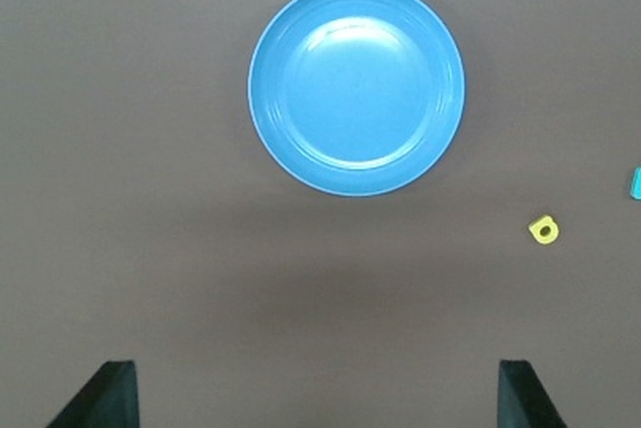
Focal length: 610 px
> Gripper needs to face the blue plate at (356, 76). What's the shift across and up/down? A rough figure will do.
Right: 1 cm and up: 9 cm
> How far should the end effector advance along its axis to be level with the blue plate at (356, 76)? A rough figure will do.
42 cm
